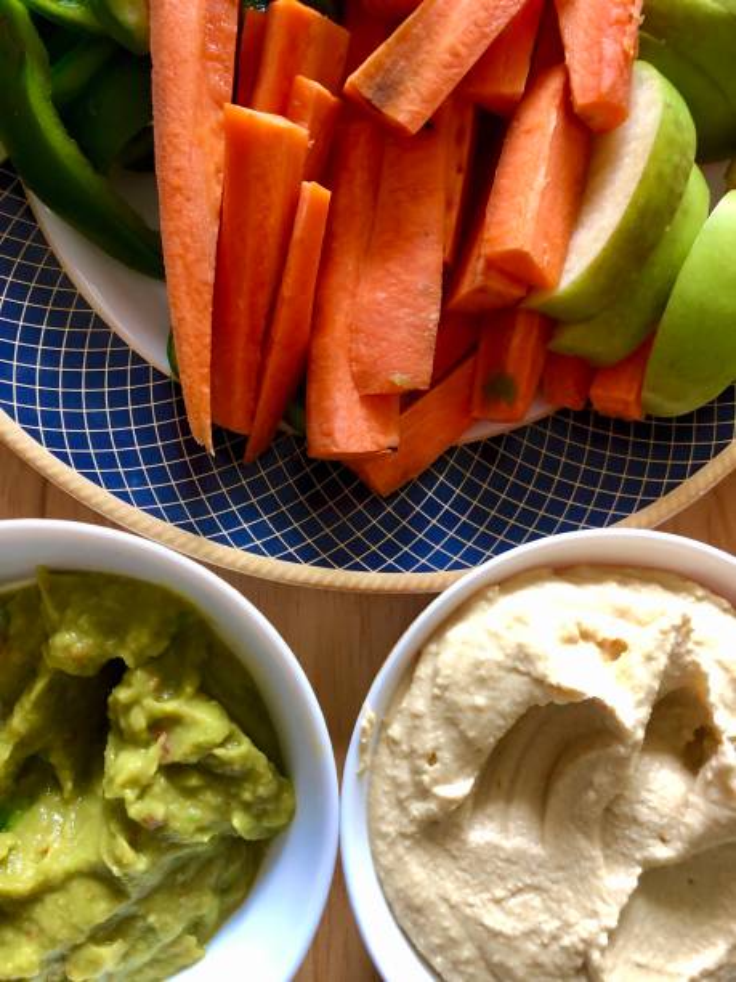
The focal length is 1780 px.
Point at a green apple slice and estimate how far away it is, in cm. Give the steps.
Position in the image: (626, 199)
Edges: (571, 318), (674, 87)
Size in pixels = √((674 - 571)² + (318 - 87)²) = 253 px
True size ≈ 5.9 cm
Distance from the camera = focal length × true size / size in pixels = 1780 × 5.9 / 253 = 41.5 cm
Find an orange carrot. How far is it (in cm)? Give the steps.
Position in the image: (335, 308)
Edges: (339, 456), (351, 116)
Size in pixels = √((351 - 339)² + (456 - 116)²) = 340 px
True size ≈ 8.2 cm
Distance from the camera = focal length × true size / size in pixels = 1780 × 8.2 / 340 = 42.9 cm
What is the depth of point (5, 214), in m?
0.432
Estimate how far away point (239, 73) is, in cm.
42.9
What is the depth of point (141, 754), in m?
0.381
